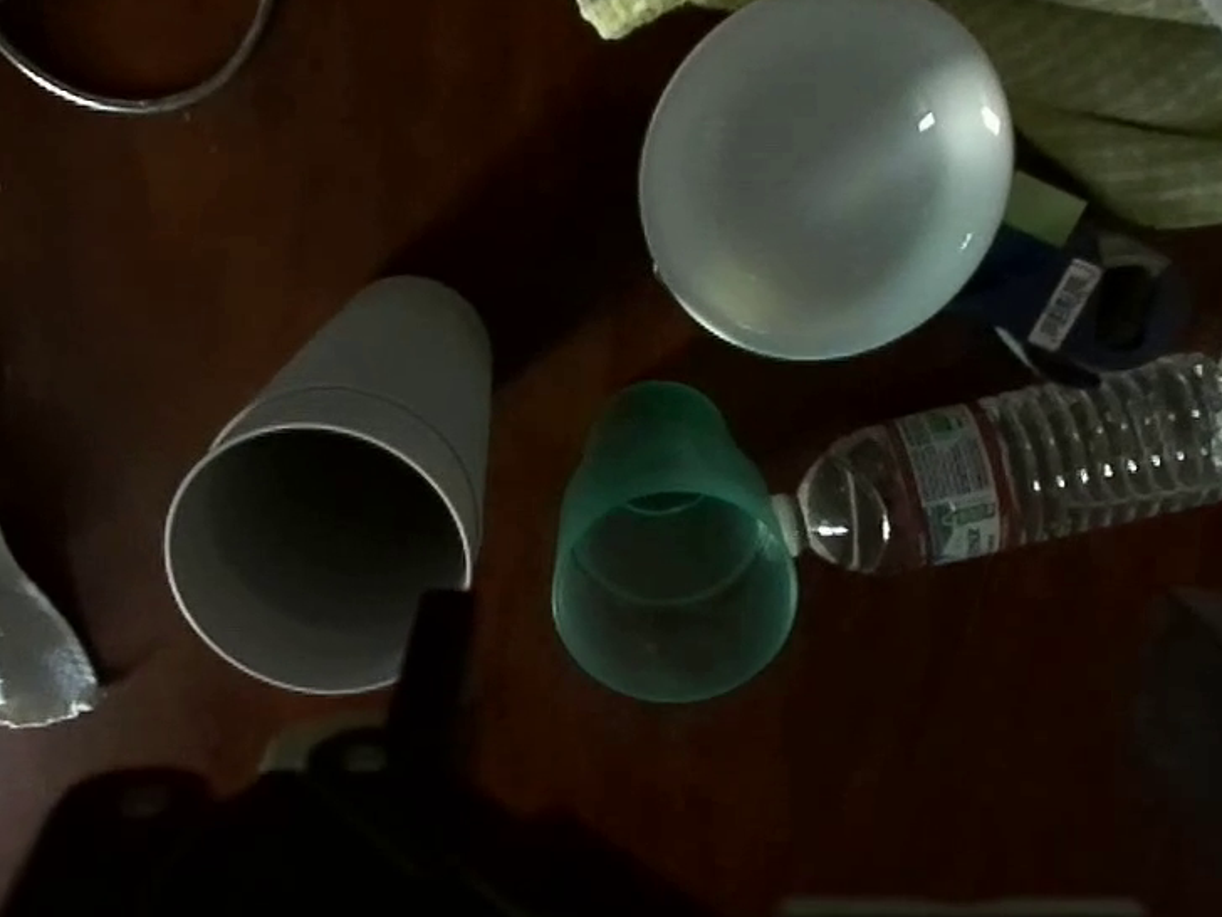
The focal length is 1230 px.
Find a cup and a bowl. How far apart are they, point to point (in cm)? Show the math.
Cup: pixel (334, 491), depth ≈ 47.0 cm
Bowl: pixel (826, 141), depth ≈ 47.0 cm
Difference across the image ≈ 23.0 cm
Depth difference = 47.0 - 47.0 = 0.0 cm
Straight-line distance = √(difference across the image² + depth difference²) = √(23.0² + 0.0²) = 23.0 cm
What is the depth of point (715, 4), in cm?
45.9
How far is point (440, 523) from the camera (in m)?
0.44
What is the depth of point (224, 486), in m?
0.38
